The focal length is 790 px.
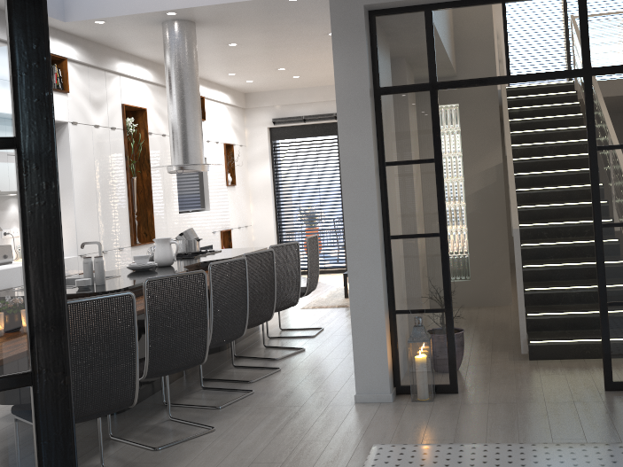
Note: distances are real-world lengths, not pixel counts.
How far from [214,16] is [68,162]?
2.22 meters

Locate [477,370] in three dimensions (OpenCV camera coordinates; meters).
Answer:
(1.28, 1.06, 6.06)

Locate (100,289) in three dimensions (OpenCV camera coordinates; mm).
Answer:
(-1461, 384, 5561)

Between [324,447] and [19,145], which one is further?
[324,447]

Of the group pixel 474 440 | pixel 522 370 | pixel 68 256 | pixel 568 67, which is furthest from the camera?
pixel 68 256

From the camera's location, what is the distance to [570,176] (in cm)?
832

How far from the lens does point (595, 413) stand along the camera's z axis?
4.76 metres

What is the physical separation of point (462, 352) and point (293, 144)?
8880mm

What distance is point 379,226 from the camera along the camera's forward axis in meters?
5.37

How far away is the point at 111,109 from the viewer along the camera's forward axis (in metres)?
9.42

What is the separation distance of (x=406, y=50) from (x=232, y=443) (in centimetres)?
282

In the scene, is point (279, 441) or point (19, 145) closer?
point (19, 145)

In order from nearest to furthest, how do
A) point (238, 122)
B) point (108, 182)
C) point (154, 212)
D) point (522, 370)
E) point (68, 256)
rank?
point (522, 370)
point (68, 256)
point (108, 182)
point (154, 212)
point (238, 122)

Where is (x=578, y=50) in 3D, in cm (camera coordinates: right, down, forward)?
(178, -122, 512)

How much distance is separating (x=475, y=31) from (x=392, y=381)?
2482mm

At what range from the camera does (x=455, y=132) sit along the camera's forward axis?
920 centimetres

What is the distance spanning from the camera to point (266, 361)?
700 cm

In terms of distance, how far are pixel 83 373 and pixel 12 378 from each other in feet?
7.56

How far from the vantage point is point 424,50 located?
5.36m

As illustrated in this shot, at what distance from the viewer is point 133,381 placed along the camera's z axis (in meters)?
4.10

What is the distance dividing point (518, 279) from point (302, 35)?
442cm

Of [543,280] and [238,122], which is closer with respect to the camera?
[543,280]

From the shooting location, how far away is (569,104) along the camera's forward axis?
966 centimetres
